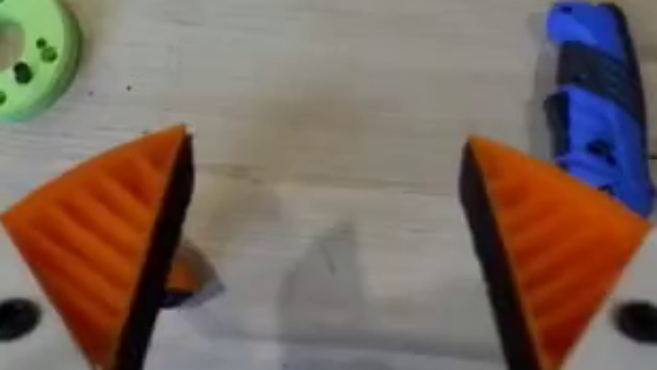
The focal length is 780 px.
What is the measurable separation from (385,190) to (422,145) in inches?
1.36

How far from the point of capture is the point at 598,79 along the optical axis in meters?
0.430

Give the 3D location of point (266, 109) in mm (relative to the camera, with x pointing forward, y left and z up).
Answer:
(467, 37, 46)

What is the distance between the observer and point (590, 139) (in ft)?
1.398

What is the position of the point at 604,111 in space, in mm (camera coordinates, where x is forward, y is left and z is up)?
(427, -151, 40)

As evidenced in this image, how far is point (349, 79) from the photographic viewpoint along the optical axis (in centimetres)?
47.0

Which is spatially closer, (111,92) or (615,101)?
(615,101)

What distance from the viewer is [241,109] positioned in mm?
467

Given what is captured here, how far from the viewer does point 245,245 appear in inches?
17.90

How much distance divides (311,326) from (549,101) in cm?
18.6

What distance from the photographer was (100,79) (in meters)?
0.471

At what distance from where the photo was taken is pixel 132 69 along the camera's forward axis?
0.472 m

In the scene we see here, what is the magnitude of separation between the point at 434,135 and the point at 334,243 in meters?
0.087

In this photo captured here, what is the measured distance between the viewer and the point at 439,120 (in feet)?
1.527

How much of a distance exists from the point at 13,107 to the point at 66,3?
7.8 centimetres

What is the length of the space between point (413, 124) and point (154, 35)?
0.169 m

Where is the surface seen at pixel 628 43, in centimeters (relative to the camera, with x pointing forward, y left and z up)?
(43.9, -16.9, 8.0)

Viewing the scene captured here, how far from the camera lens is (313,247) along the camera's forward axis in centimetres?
45.4

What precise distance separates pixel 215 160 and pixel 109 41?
102mm
